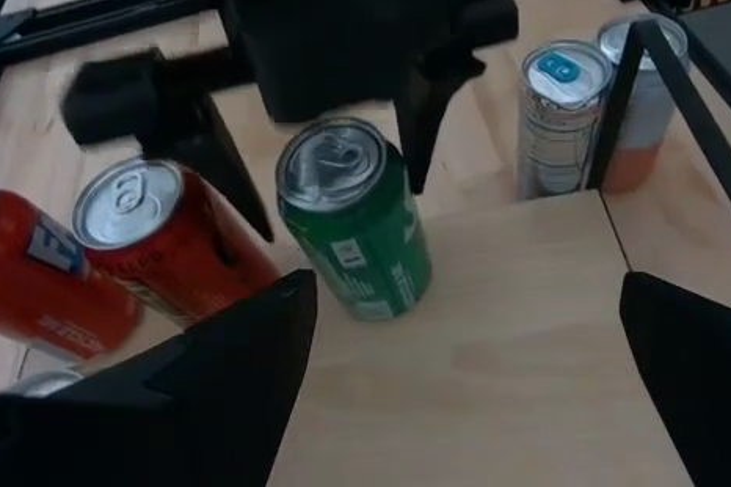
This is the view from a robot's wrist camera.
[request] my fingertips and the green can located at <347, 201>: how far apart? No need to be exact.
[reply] The green can located at <347, 201> is 5 in away.
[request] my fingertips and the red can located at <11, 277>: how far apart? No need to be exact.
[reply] The red can located at <11, 277> is 11 in away.
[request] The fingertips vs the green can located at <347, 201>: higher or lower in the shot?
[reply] In the shot, the fingertips appear lower than the green can located at <347, 201>.
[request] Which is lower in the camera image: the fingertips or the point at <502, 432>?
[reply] The point at <502, 432> is lower in the camera image.
